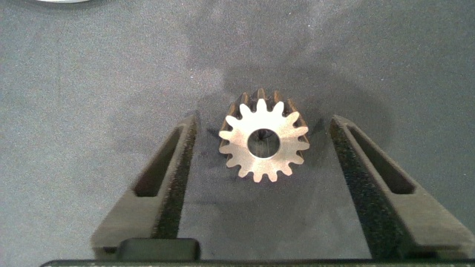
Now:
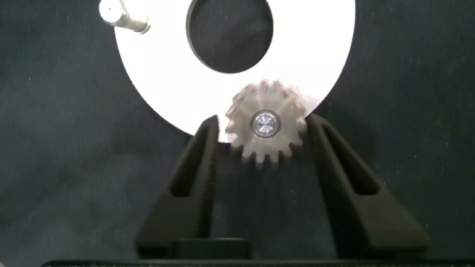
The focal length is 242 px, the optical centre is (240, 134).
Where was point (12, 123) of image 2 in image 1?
out of view
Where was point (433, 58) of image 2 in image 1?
out of view
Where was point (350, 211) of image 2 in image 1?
on the gripper
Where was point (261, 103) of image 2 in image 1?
moved
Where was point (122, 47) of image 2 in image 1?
out of view
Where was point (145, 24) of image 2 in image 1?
out of view
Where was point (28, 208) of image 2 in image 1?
out of view
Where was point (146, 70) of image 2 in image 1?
out of view
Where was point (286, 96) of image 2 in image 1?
moved
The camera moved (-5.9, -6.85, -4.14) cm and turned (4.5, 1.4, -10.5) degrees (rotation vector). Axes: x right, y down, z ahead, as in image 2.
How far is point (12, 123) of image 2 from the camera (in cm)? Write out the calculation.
Same point in image 1: out of view, so can't triangulate
Estimated depth ~ 17.7 cm
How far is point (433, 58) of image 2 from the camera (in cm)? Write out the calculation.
Same point in image 1: out of view, so can't triangulate
Estimated depth ~ 13.6 cm
